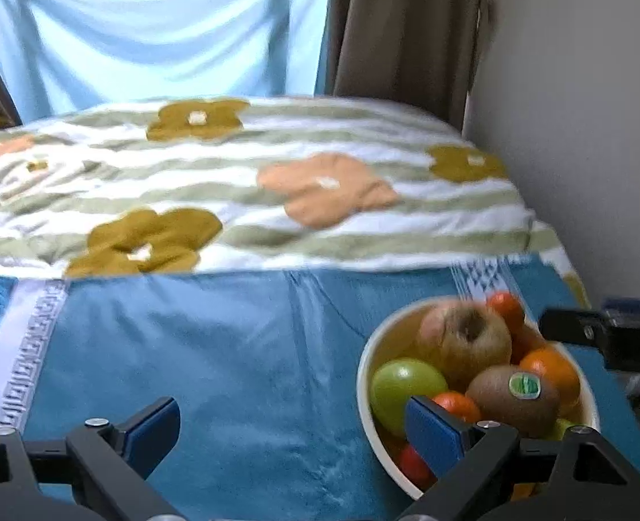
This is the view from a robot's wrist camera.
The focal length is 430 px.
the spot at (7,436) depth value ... 8 centimetres
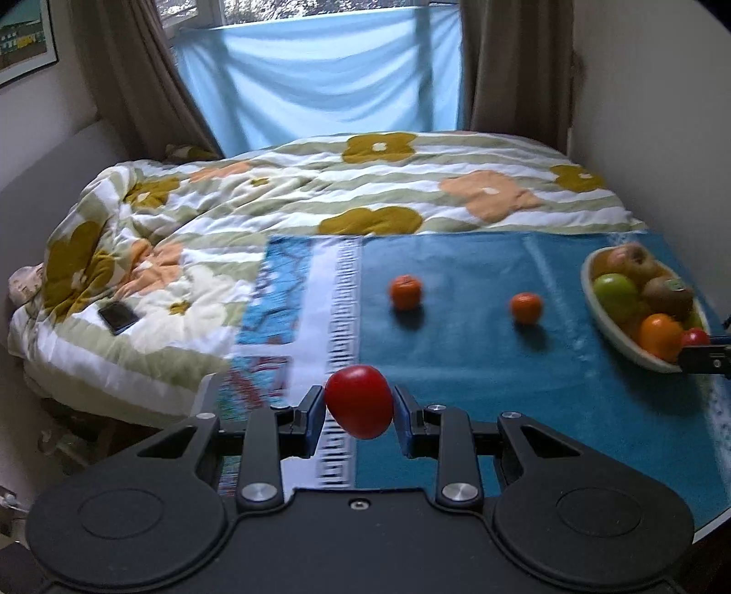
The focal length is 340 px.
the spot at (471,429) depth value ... 9 centimetres
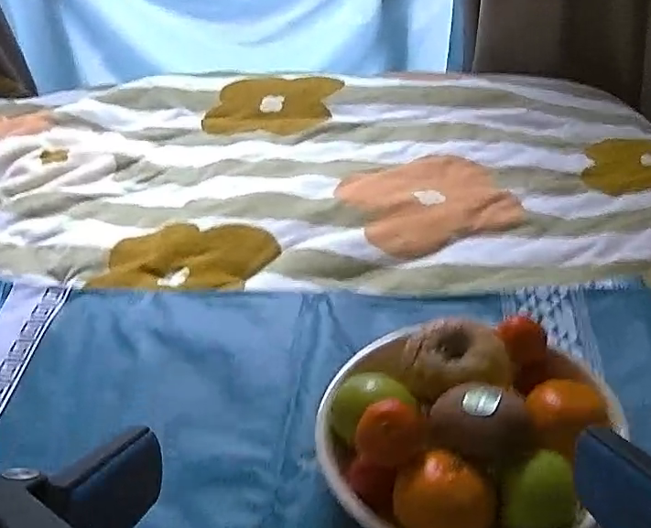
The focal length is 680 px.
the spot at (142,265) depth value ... 99 centimetres
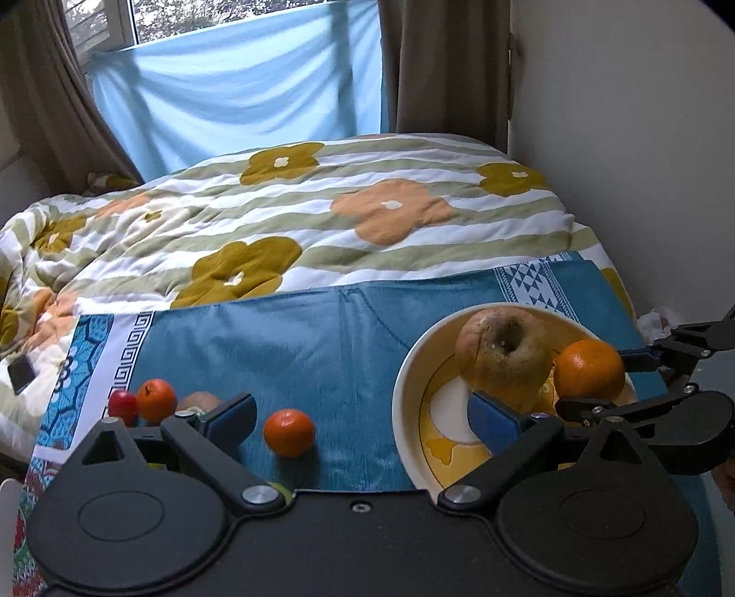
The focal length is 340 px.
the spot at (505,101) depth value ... 109 centimetres
